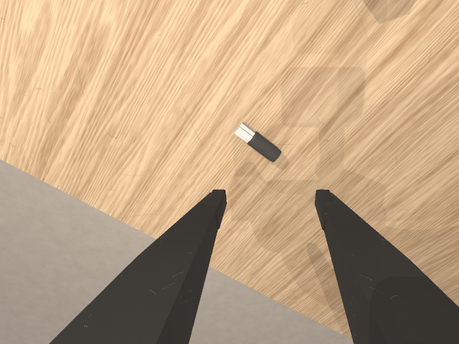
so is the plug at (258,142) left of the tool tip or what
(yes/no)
yes
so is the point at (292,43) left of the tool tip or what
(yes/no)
no
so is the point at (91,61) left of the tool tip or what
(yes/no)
yes
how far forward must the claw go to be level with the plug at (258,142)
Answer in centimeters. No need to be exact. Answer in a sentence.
Along where the gripper points, the separation between its tips and the plug at (258,142) is 8 cm.
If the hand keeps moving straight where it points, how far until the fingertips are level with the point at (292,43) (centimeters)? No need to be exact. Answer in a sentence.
The remaining forward travel before the fingers are even with the point at (292,43) is 10 cm.
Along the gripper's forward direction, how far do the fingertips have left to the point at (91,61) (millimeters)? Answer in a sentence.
For the fingertips to be even with the point at (91,61), the arm must advance 90 mm.
